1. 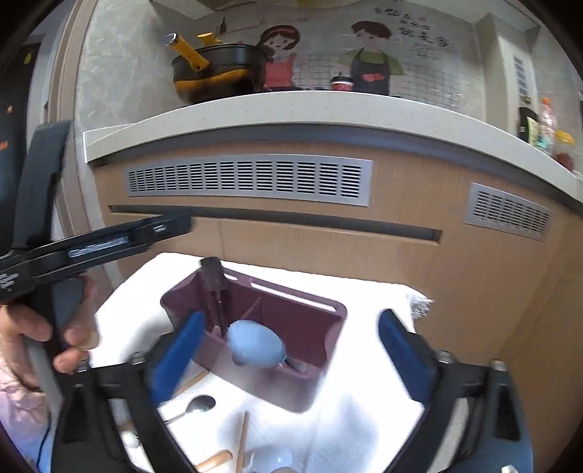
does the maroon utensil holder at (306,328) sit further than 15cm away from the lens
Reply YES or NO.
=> YES
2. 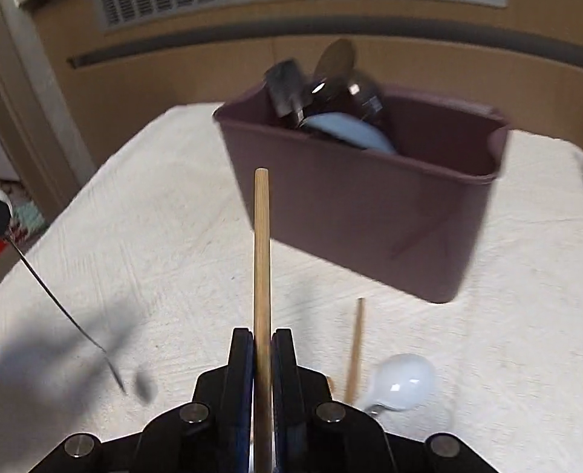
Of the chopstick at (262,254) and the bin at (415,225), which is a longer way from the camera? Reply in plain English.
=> the bin
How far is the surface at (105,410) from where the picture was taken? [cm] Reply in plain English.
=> It's 20.4cm away.
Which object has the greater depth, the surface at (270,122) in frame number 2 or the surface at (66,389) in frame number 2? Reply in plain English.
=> The surface at (270,122) in frame number 2 is further away.
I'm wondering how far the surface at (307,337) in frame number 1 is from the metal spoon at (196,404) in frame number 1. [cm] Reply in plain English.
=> Looks like 15.9cm.
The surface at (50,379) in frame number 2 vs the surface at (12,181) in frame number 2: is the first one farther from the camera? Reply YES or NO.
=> NO
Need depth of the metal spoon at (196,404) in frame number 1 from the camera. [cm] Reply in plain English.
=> Approximately 19.9cm.
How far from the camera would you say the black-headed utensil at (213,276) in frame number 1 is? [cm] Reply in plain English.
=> Its depth is about 25.8cm.
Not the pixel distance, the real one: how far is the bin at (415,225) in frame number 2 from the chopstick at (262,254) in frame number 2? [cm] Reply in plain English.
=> Looks like 9.9cm.
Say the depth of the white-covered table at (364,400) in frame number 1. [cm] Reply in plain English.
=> Its depth is about 20.9cm.
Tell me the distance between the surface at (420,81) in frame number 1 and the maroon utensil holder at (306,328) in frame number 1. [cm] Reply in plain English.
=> The distance is about 98.3cm.
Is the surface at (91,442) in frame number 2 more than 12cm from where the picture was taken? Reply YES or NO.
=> NO
